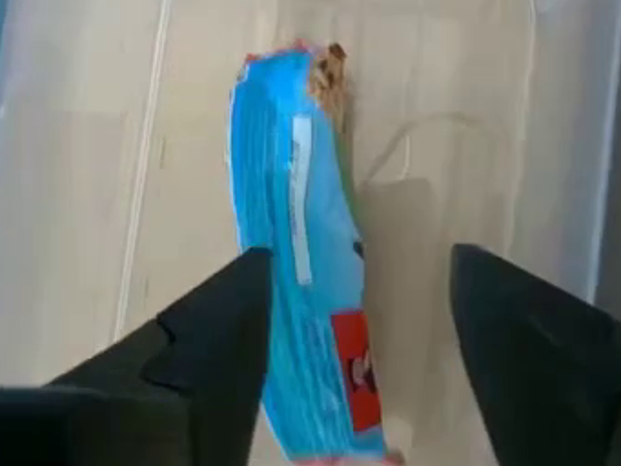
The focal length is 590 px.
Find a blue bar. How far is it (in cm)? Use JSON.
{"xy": [306, 288], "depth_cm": 15.6}
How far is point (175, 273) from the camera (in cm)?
18.5
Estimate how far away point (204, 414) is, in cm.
6.8
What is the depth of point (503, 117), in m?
0.174
